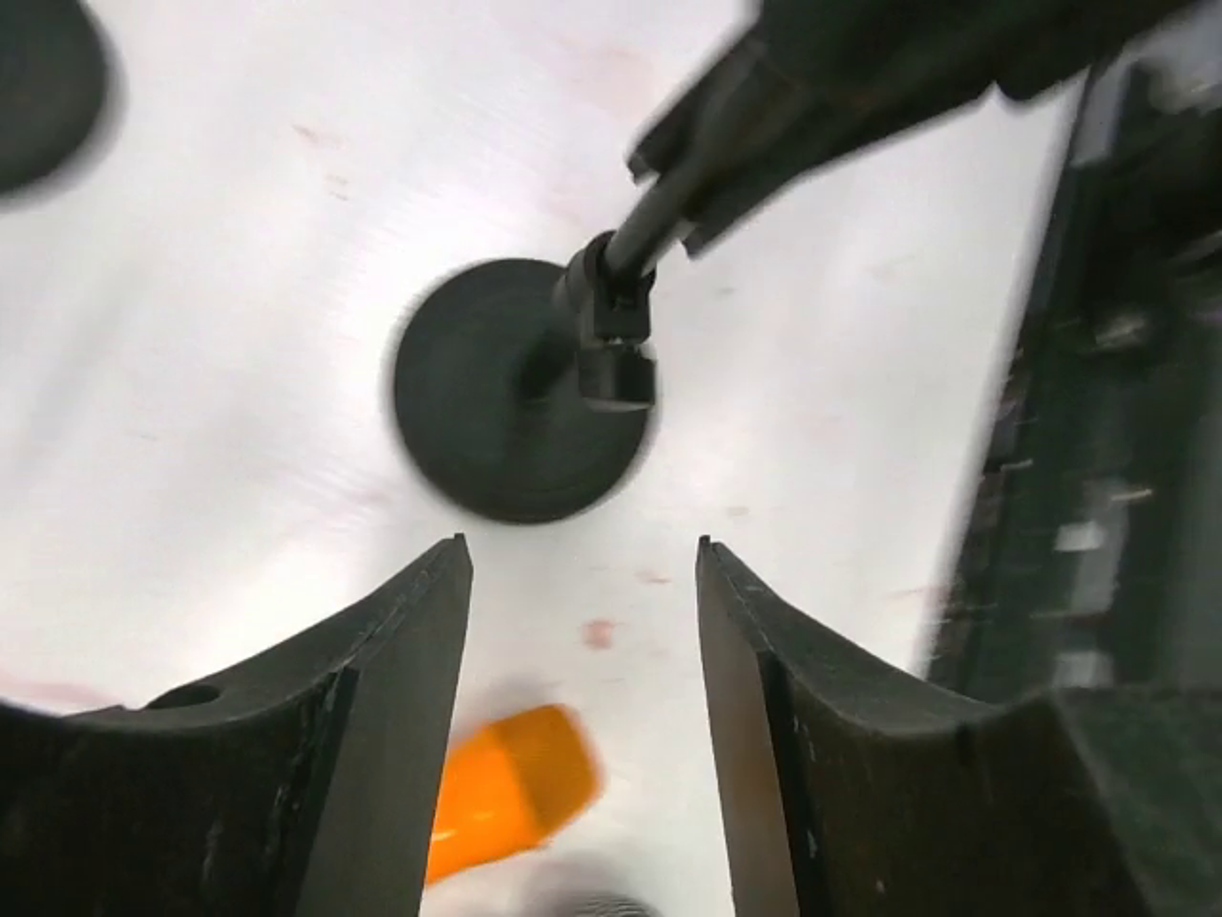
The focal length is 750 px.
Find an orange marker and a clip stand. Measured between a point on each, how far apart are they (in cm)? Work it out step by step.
Orange marker: pixel (520, 778), depth ≈ 25.7 cm
Clip stand: pixel (52, 58), depth ≈ 27.6 cm
Gap across the image ≈ 31.4 cm
Depth gap = 27.6 − 25.7 = 1.9 cm
Straight-line distance = √(gap across the image² + depth gap²) = √(31.4² + 1.9²) = 31.5 cm
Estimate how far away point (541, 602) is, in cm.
31.5
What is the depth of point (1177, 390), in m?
0.45
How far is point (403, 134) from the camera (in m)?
0.33
